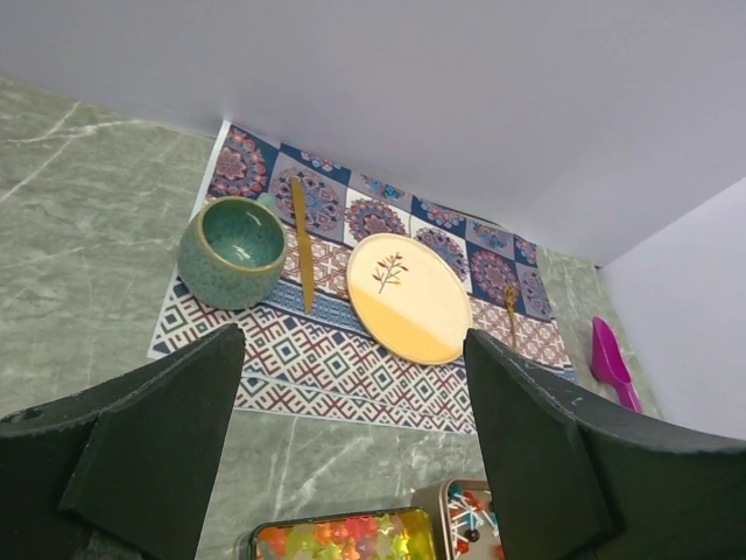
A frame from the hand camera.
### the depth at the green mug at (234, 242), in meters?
0.526 meters

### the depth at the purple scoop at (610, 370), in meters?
0.753 meters

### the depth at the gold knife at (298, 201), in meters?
0.634 meters

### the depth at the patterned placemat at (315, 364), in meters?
0.512 meters

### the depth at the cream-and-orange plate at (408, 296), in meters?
0.637 meters

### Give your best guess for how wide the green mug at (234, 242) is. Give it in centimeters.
10.6 centimeters

